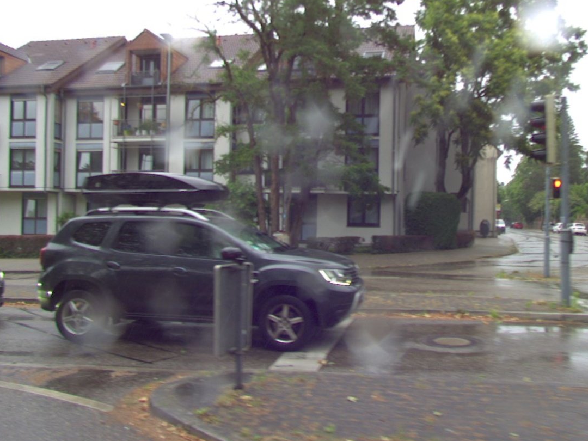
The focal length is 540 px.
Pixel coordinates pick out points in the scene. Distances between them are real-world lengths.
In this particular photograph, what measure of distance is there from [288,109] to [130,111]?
1383 centimetres

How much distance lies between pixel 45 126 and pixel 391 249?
20.2 m

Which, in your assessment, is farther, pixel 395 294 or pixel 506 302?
pixel 395 294

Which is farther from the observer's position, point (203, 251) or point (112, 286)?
point (203, 251)

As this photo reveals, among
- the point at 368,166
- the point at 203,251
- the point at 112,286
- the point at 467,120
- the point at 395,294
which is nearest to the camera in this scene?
the point at 112,286

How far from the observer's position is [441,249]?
26.6 meters

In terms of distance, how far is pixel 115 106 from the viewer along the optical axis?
30.7m

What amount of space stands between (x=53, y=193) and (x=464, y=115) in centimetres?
2243

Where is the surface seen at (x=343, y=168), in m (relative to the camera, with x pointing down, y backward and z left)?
(-2.19, -23.48, -2.18)

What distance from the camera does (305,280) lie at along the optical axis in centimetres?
625

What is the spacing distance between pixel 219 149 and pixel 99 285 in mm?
22759

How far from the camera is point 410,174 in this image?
32.5 metres

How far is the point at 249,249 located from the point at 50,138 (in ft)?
91.2

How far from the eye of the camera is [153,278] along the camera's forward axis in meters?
6.68

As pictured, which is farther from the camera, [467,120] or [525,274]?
[467,120]

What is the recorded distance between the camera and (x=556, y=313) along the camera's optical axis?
8085 millimetres

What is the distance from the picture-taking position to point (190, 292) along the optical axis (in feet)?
21.6

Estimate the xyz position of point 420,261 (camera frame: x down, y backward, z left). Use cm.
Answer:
(167, -2272, -535)

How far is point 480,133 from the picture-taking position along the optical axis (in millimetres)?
25826

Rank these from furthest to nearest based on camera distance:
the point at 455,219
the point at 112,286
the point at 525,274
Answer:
the point at 455,219 → the point at 525,274 → the point at 112,286

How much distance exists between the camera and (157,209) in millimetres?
8110

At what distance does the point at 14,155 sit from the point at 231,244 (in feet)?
93.0

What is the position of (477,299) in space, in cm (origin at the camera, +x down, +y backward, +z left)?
(136, -952, -326)
